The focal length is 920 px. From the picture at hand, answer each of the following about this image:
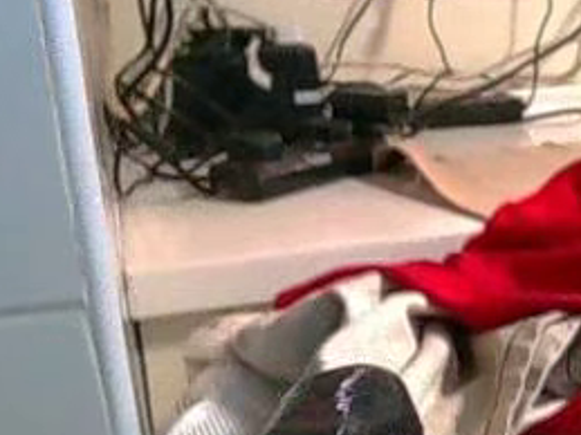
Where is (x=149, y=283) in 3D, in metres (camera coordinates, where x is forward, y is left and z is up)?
(0.647, 0.093, -0.046)

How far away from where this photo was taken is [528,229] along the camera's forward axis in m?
0.436

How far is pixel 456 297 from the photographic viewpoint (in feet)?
1.159

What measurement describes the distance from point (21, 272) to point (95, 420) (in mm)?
67

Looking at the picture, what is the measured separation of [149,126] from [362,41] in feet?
0.824

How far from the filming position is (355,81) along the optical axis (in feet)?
3.329

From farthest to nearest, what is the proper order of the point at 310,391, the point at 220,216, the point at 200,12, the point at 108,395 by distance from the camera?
the point at 200,12 → the point at 220,216 → the point at 108,395 → the point at 310,391

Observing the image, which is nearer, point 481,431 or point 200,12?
point 481,431

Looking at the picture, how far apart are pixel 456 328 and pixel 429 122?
2.056 ft

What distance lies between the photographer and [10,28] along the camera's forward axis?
340 millimetres

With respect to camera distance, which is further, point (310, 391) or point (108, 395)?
point (108, 395)

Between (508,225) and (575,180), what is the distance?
49 mm

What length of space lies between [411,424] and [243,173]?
71.9 cm

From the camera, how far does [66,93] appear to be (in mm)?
348

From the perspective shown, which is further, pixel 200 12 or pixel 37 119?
pixel 200 12

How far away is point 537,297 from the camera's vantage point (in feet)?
1.129

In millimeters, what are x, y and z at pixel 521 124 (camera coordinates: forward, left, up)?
(982, -249, 102)

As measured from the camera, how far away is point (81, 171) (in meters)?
0.355

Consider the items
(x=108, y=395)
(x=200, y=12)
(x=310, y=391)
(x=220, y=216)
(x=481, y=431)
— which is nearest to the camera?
(x=310, y=391)

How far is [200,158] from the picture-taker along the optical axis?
0.875m

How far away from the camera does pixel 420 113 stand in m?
0.955

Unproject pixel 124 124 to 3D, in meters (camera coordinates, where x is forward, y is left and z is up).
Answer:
(0.909, 0.149, 0.083)

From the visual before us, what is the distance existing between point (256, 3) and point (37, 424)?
683 mm
